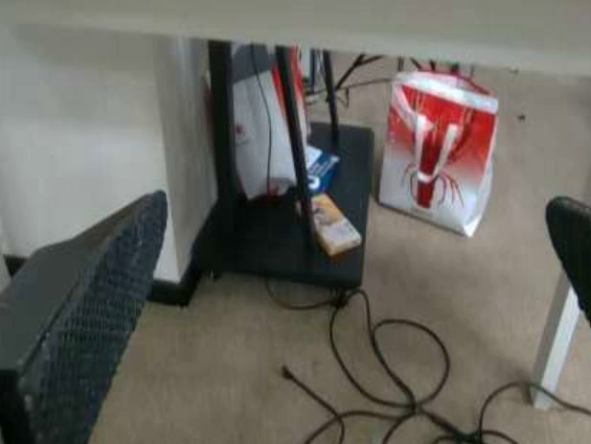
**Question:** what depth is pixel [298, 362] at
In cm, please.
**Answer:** roughly 101.0 centimetres

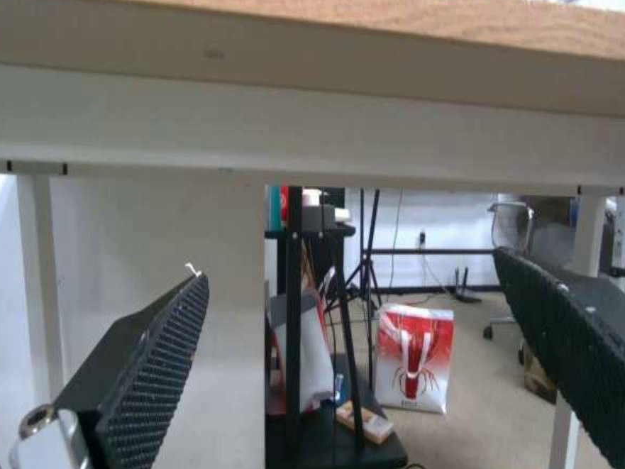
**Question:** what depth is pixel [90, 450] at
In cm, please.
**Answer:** roughly 6.6 centimetres

